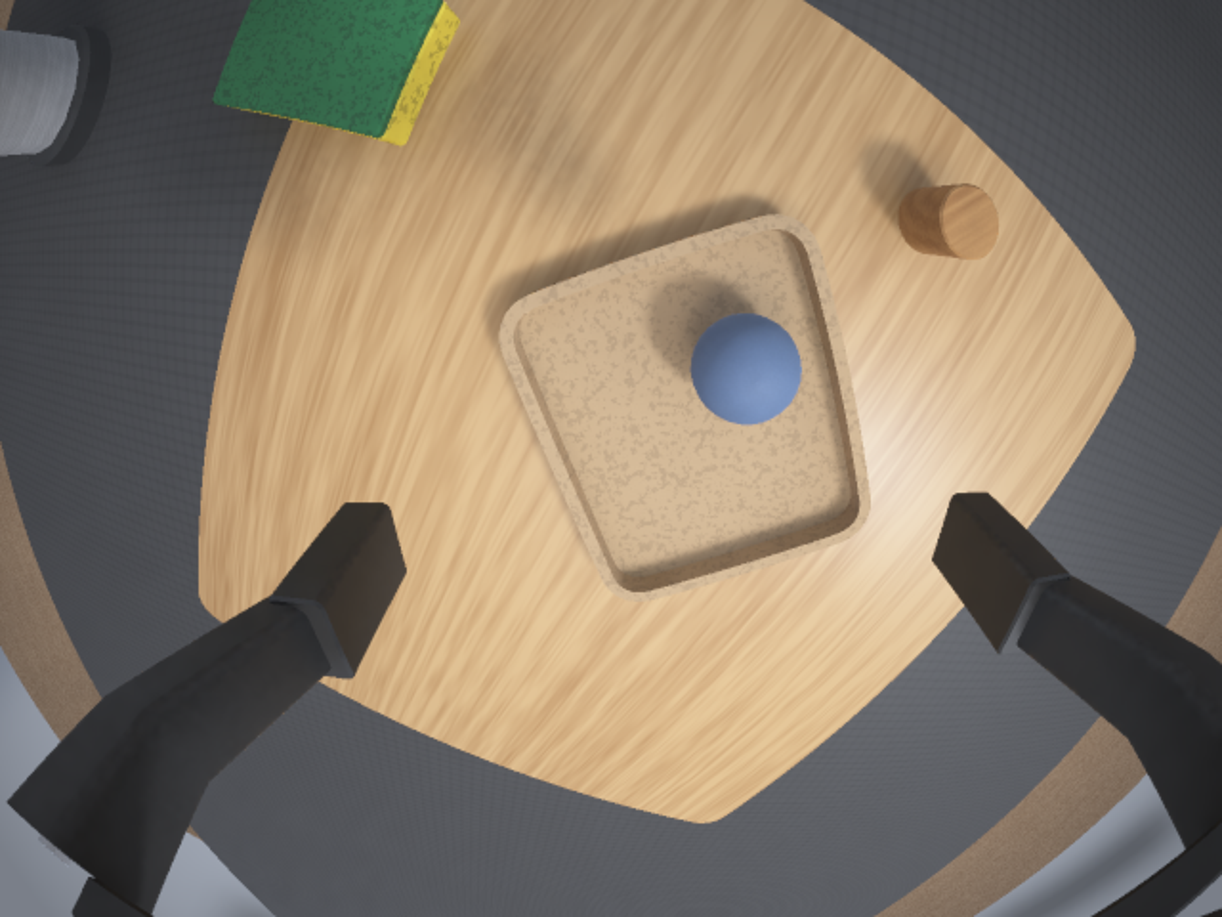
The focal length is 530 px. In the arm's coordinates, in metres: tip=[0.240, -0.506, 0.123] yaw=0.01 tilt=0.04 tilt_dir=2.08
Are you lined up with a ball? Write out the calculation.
Ball: at (745, 369)
Going straight down, the gripper lands at: (655, 365)
Error right in the image ≈ 0.028 m
Error up in the image ≈ 0.009 m
Image right, in the arm's axes = (cos(yaw), sin(yaw)) = (cos(0.01), sin(0.01)) = (1.000, 0.010)
Image up, in the arm's axes = (-sin(yaw), cos(yaw)) = (-0.010, 1.000)
Move = error right × image right + error up × image up = 0.028 × (1.000, 0.010) + 0.009 × (-0.010, 1.000) = (0.028, 0.009) m
New position = tip + move = (0.240, -0.506) + (0.028, 0.009) = (0.268, -0.497) m
Distance to move = √(0.028² + 0.009²) = 0.029 m
Lined up (within 0.02 m)? 0.029 ≥ 0.02, so no
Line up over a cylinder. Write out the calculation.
Cylinder: at (949, 220)
Going straight down, the gripper lands at: (655, 365)
Error right in the image ≈ 0.104 m
Error up in the image ≈ 0.064 m
Image right, in the arm's axes = (cos(yaw), sin(yaw)) = (cos(0.01), sin(0.01)) = (1.000, 0.010)
Image up, in the arm's axes = (-sin(yaw), cos(yaw)) = (-0.010, 1.000)
Move = error right × image right + error up × image up = 0.104 × (1.000, 0.010) + 0.064 × (-0.010, 1.000) = (0.103, 0.065) m
New position = tip + move = (0.240, -0.506) + (0.103, 0.065) = (0.343, -0.441) m
Distance to move = √(0.103² + 0.065²) = 0.122 m
Lined up before moving (within 0.02 m)? 0.122 ≥ 0.02, so no
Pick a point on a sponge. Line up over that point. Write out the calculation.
Sponge: at (338, 62)
Going straight down, the gripper lands at: (655, 365)
Error right in the image ≈ -0.112 m
Error up in the image ≈ 0.127 m
Image right, in the arm's axes = (cos(yaw), sin(yaw)) = (cos(0.01), sin(0.01)) = (1.000, 0.010)
Image up, in the arm's axes = (-sin(yaw), cos(yaw)) = (-0.010, 1.000)
Move = error right × image right + error up × image up = -0.112 × (1.000, 0.010) + 0.127 × (-0.010, 1.000) = (-0.113, 0.126) m
New position = tip + move = (0.240, -0.506) + (-0.113, 0.126) = (0.127, -0.380) m
Distance to move = √((-0.113)² + 0.126²) = 0.169 m
Lined up before moving (within 0.02 m)? 0.169 ≥ 0.02, so no
